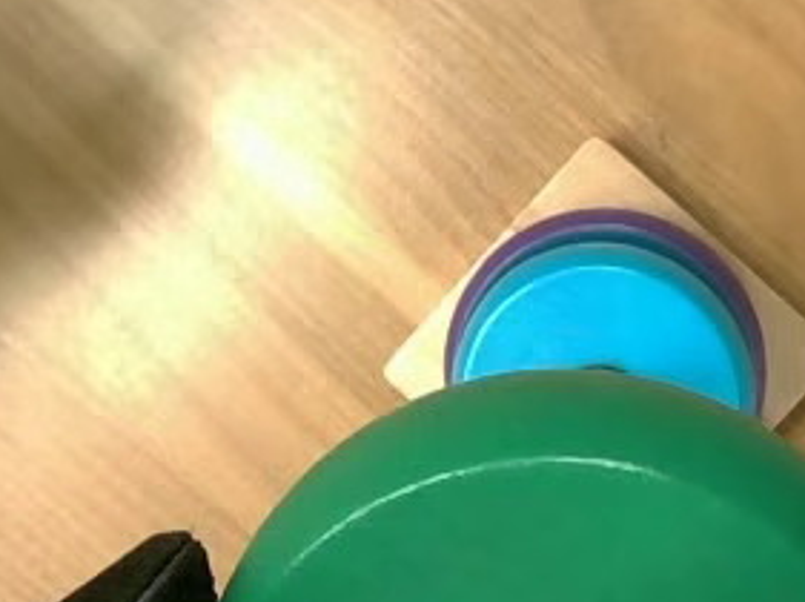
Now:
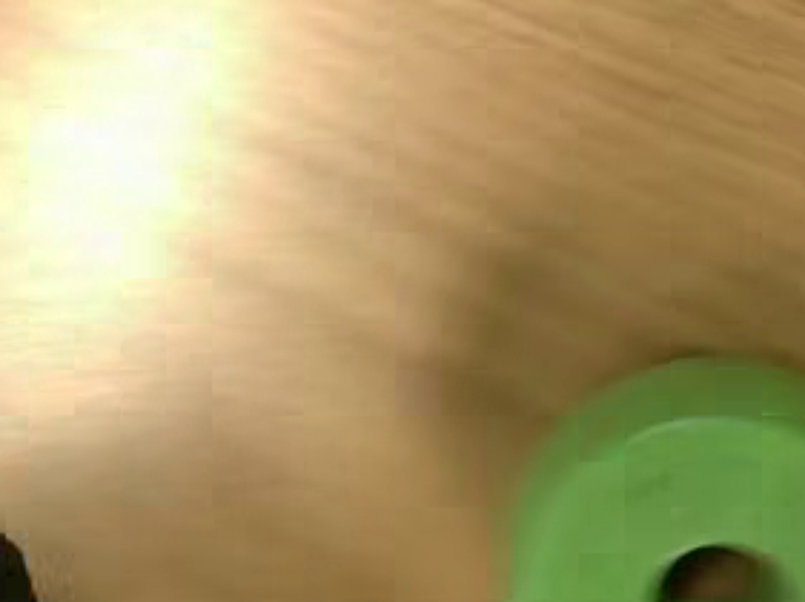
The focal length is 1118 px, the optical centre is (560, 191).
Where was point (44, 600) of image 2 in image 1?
[772, 267]
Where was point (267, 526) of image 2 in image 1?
out of view
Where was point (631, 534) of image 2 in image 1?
out of view
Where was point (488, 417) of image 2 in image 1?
out of view
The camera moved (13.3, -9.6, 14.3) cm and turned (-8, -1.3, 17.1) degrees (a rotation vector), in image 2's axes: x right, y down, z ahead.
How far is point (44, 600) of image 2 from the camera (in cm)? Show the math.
Same point in image 1: (772, 267)
Lens distortion: small
Without the rotation = (772, 267) rotated by (8, 1.3, -17.1) degrees = (789, 43)
Shift in x = 789 - 44 = 745 px
Pixels from centre = 789 - 560 = 229 px
Depth = (focal length * move right - pixels from centre * move ahead) / shift = (1118 * 13.3 - 229 * 14.3) / 745 = (14869.4 - 3274.7) / 745 = 11594.7 / 745 = 15.6 cm
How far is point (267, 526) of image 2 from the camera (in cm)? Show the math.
Same point in image 1: out of view, so can't triangulate
Estimated depth: about 14.9 cm
